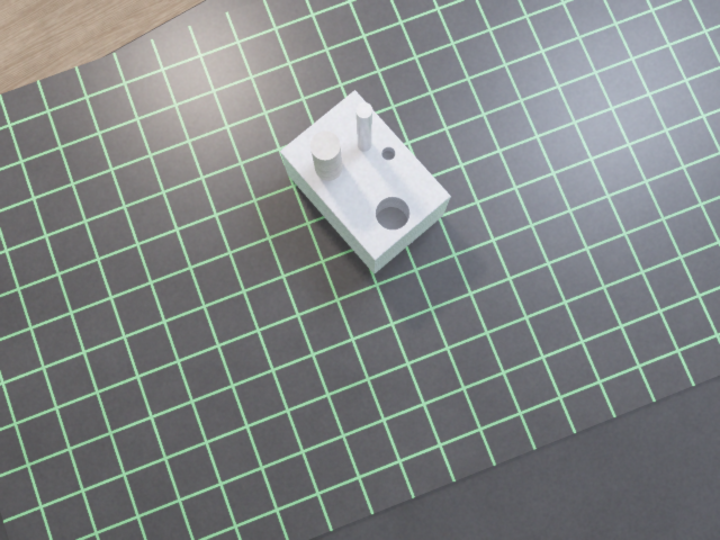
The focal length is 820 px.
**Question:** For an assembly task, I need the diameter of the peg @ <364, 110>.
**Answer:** roughly 10 millimetres

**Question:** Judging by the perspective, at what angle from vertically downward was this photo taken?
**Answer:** roughly 10 degrees

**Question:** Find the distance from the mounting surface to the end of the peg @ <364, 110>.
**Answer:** roughly 67 millimetres

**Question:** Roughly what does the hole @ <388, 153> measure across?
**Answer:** roughly 10 millimetres

